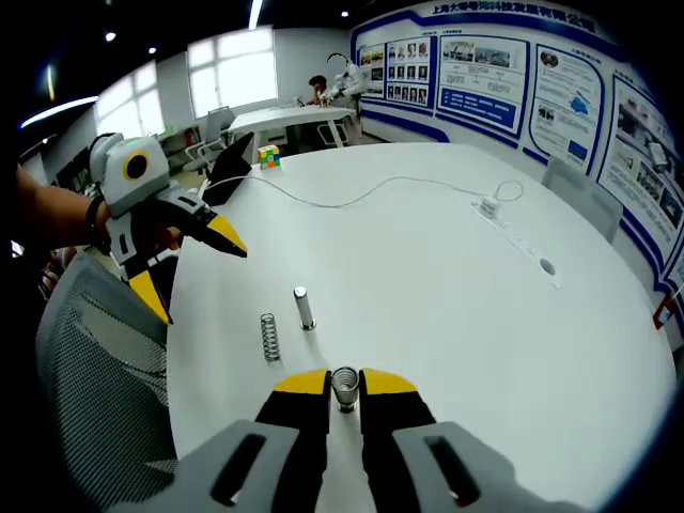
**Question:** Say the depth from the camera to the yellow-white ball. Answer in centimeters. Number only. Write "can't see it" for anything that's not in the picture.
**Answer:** can't see it

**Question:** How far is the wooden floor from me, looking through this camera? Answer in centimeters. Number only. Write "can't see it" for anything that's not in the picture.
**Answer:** can't see it

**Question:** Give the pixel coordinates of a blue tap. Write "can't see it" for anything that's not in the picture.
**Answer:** can't see it

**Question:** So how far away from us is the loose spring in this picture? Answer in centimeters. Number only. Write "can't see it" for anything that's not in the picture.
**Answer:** 21.8

